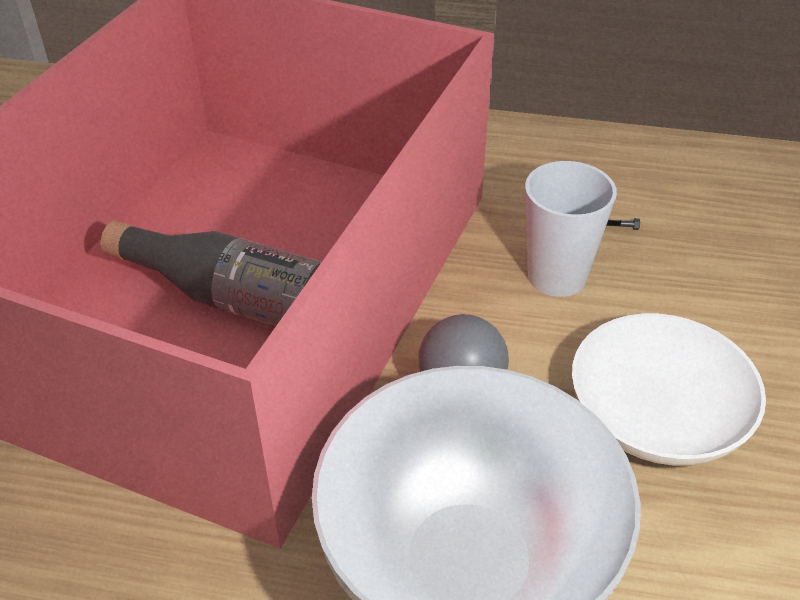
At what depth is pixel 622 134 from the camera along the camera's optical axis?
3.124ft

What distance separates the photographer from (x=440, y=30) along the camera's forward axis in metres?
0.770

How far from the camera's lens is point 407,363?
73.3cm

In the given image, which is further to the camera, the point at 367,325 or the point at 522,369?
the point at 522,369

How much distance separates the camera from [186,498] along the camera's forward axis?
24.56 inches

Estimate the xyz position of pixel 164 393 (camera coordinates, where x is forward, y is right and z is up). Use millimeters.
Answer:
(543, -136, -54)

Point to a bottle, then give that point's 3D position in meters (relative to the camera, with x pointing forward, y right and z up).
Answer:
[217,268], at (0.729, -0.142, 0.025)

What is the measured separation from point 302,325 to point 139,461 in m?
0.162

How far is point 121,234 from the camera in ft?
2.535

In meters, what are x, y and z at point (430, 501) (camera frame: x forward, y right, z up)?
(0.636, 0.021, -0.137)

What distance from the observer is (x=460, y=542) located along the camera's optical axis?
61.6 centimetres

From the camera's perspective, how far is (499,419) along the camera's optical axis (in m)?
0.639

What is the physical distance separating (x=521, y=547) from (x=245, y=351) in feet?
0.874

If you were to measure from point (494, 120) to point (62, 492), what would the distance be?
0.562 meters

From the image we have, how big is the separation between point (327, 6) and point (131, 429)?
1.332ft

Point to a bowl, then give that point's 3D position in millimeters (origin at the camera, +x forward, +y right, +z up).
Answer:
[669, 388], at (709, 204, -67)

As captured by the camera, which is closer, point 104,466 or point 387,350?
point 104,466

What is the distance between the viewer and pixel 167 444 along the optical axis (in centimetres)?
58.3

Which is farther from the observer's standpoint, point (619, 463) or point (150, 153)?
point (150, 153)
